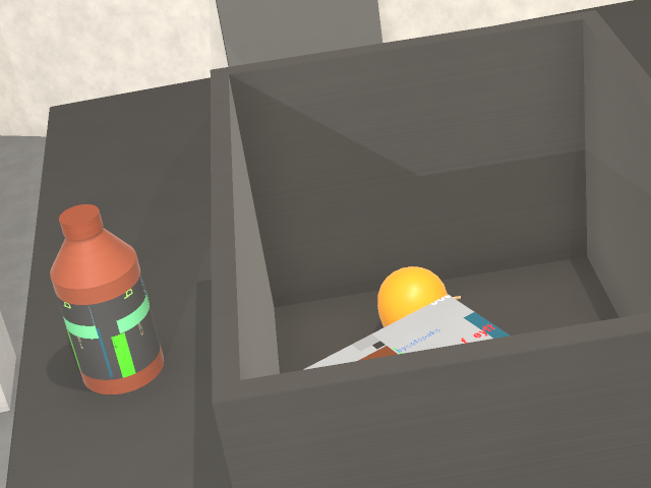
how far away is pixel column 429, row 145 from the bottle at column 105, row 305 about 0.282m
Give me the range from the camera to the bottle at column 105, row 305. about 0.884m
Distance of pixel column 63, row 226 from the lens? about 0.872m
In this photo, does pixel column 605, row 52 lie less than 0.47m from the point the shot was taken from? no
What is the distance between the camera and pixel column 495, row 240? about 0.979m
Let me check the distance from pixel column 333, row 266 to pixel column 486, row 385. about 0.426m
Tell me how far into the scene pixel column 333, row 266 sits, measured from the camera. about 0.979m
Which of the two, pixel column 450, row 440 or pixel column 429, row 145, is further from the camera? pixel column 429, row 145
